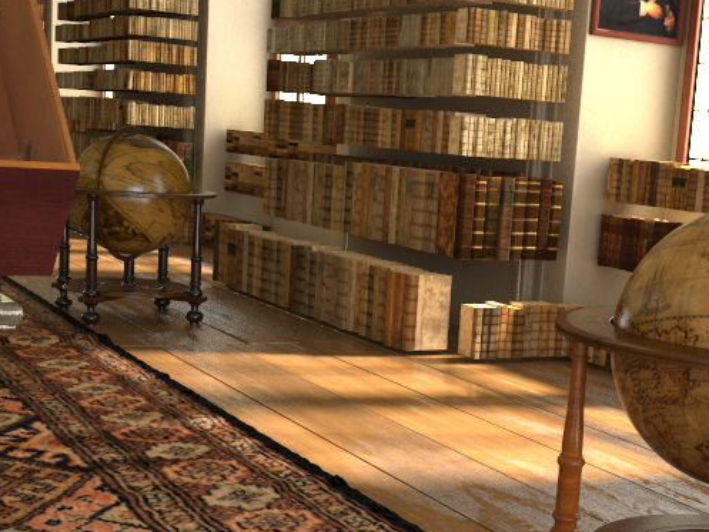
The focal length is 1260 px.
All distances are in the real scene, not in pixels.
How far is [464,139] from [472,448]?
309 centimetres

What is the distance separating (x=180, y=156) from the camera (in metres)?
16.1

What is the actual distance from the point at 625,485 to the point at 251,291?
6117mm

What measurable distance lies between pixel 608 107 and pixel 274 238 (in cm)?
330

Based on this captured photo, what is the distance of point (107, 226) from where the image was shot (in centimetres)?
952

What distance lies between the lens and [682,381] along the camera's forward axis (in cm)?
359

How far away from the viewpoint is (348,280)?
9624 millimetres

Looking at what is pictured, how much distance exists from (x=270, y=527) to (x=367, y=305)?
463 centimetres

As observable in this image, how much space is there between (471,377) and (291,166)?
3877mm

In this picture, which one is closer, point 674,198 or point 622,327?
point 622,327

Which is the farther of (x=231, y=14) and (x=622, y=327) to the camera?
(x=231, y=14)

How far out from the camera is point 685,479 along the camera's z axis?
5.86 metres

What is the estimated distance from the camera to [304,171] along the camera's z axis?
11259mm

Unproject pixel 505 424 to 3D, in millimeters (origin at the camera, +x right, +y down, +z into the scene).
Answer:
(827, 866, 6857)

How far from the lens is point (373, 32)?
1006cm

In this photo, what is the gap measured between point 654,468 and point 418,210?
3.73m

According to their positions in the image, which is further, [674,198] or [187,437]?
[674,198]

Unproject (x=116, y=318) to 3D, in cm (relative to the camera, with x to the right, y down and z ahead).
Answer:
(-179, 41, 979)

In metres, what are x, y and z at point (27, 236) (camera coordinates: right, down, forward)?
(-0.55, -0.05, 2.22)

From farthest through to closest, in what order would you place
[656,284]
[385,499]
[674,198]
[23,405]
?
[674,198] → [23,405] → [385,499] → [656,284]

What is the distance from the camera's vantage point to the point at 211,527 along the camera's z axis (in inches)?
187

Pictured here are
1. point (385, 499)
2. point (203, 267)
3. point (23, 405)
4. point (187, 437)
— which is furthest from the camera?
point (203, 267)

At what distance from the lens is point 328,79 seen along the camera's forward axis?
35.3 ft
